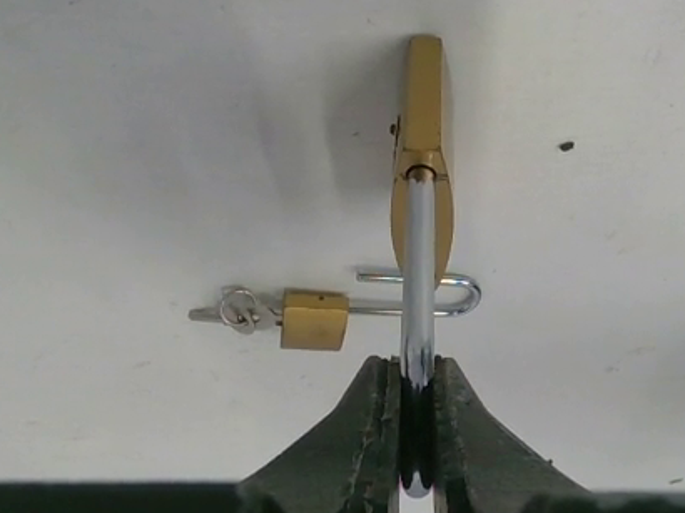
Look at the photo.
> Please estimate how far point <181, 244> lies from point <94, 176>. Use inches. Just the number.
1.6
> camera distance: point <122, 410> less than point <368, 355>?
No
> Could you work out the distance between point <167, 406> and point <368, 355> (inches)? Just the number.
4.6
> distance from point <152, 281> to point <535, 187> (inches)? Just the number.
6.0
